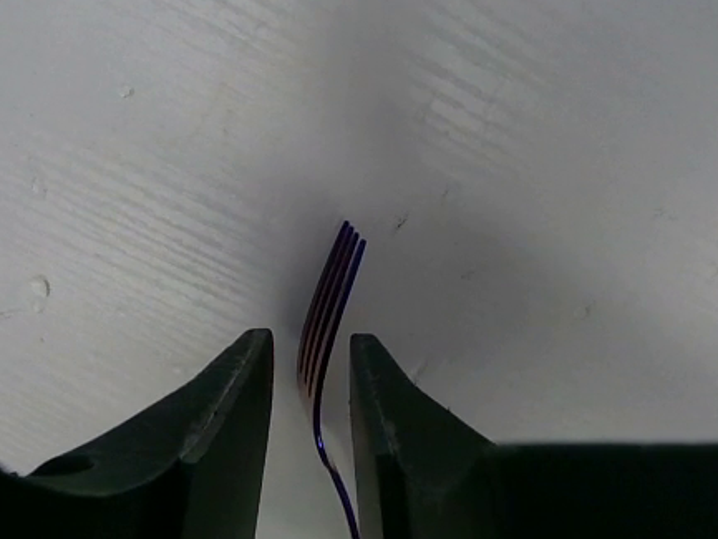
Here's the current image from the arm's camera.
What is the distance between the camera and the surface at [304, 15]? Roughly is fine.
5 inches or so.
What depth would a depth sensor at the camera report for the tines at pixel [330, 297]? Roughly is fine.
It's 6 inches away.
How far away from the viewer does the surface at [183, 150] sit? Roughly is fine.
The depth is 6 inches.
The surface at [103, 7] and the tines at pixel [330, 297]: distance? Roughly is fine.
It's about 3 inches.
